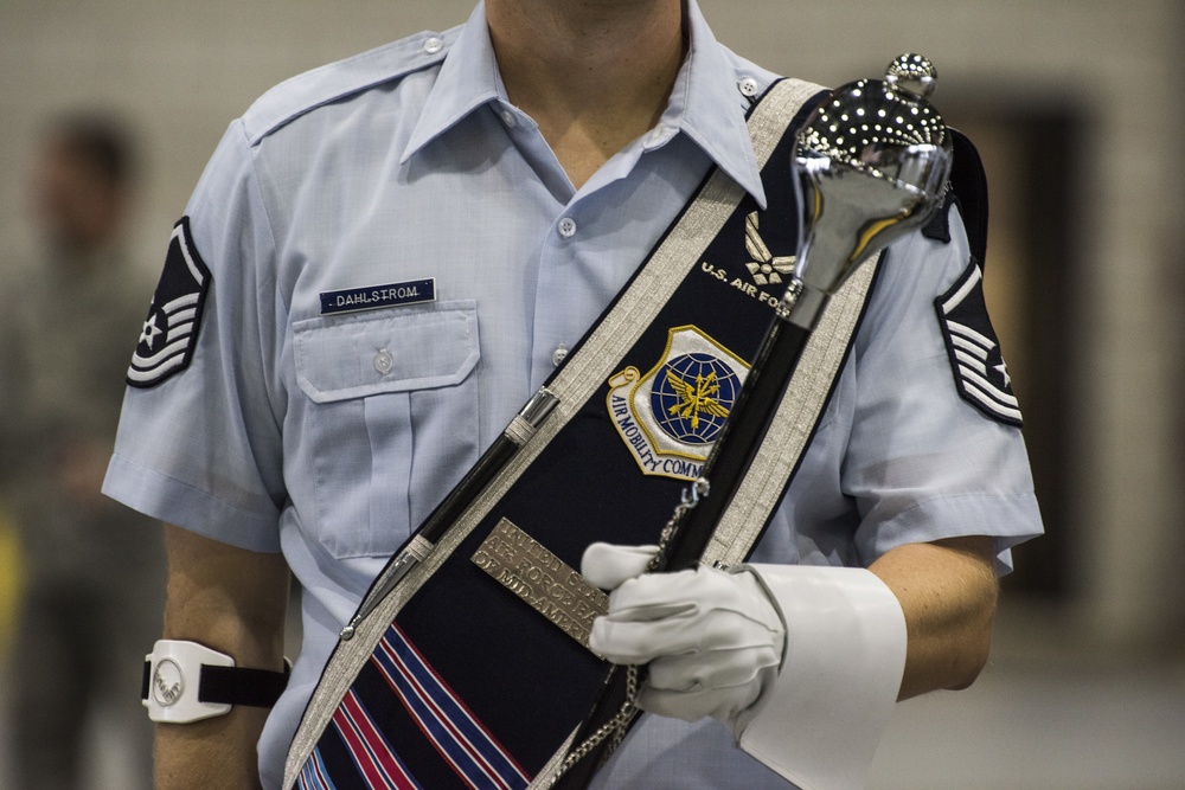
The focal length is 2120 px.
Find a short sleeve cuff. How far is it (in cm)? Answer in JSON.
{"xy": [191, 507], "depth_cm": 141.0}
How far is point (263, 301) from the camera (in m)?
1.39
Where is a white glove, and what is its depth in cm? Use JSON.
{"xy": [687, 634], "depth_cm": 114.2}
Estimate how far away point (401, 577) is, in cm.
133.5
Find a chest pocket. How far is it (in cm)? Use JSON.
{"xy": [385, 419], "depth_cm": 135.5}
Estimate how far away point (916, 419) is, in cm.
134.6
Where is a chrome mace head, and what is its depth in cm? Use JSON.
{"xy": [869, 171], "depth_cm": 111.3}
